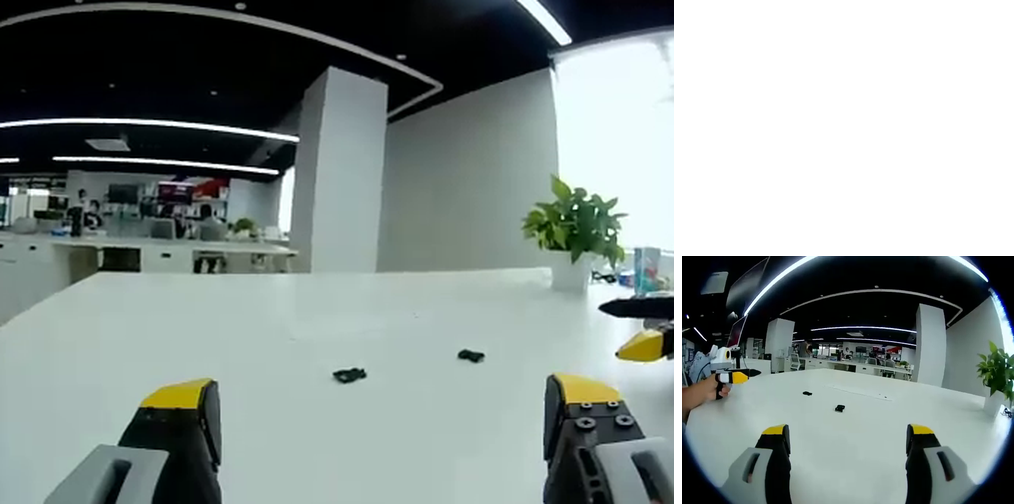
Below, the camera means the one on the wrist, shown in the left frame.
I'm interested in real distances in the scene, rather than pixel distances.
Euclidean the point at (349, 138)–the point at (367, 123) - 0.3 m
Euclidean distance the potted green plant seen at (574, 228) to the white table seen at (332, 458) - 0.9 m
nearer of the potted green plant seen at (574, 228) and the white table seen at (332, 458) - the white table
the point at (367, 123) range from camera - 2.9 m
distance camera to the point at (327, 246) - 2.8 m
measured depth of the point at (349, 138) - 2.8 m
the point at (203, 195) depth (from camera) - 4.9 m
